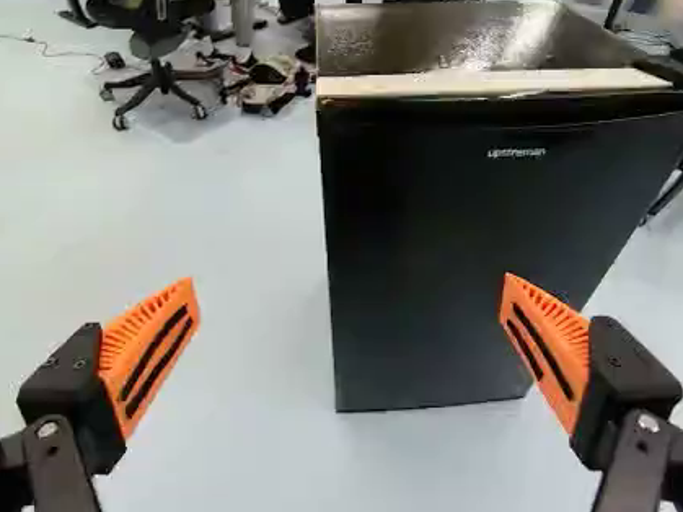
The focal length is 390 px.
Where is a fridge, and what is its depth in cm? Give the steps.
Pixel: (416, 219)
Edge pixels: (323, 209), (655, 197)
Size in the image = sqrt((655 - 323)**2 + (209 - 197)**2) = 332 px
Physical size ~ 45.1 cm
Depth = focal length * physical size / size in the image = 390 * 45.1 / 332 = 53.0 cm
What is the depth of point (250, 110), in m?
2.044
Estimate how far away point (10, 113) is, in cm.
207.3
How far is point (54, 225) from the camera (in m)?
1.405
